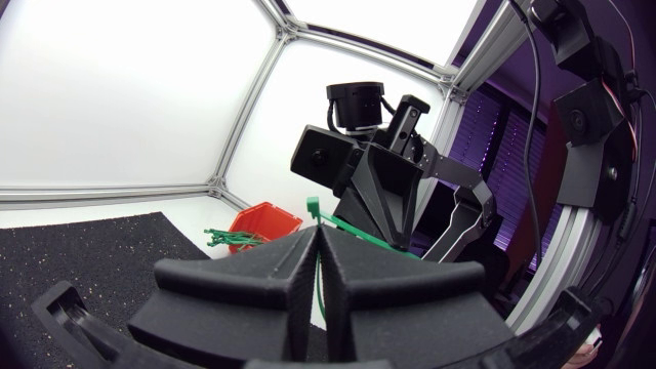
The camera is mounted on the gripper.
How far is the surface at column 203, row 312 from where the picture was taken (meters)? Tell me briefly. Approximately 0.035 meters.
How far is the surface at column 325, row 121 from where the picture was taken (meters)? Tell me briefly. Approximately 0.844 meters.
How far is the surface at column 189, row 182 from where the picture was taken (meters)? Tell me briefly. Approximately 0.804 meters.
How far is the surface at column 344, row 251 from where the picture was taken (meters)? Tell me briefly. Approximately 0.064 meters.
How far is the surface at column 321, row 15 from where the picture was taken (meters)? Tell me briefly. Approximately 0.703 meters.
